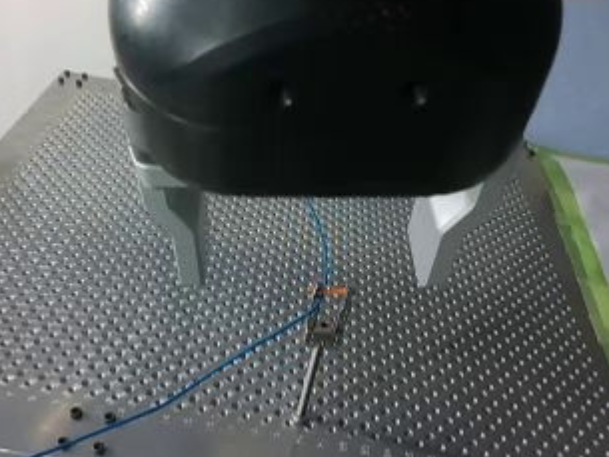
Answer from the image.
In this picture, how far from the camera is the spot at [94, 396], in millimeters?

roughly 539 millimeters

Please report the distance between the lens and the spot at [328, 254]. [millimeters]

roughly 752 millimeters

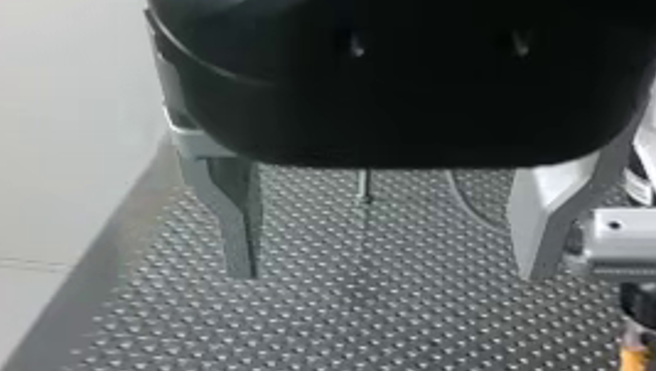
In this picture, how far from the camera is the spot at [30, 165], in millimeters?

roughly 1634 millimeters

Please report the distance between the lens and the spot at [382, 261]. [millimeters]

roughly 709 millimeters

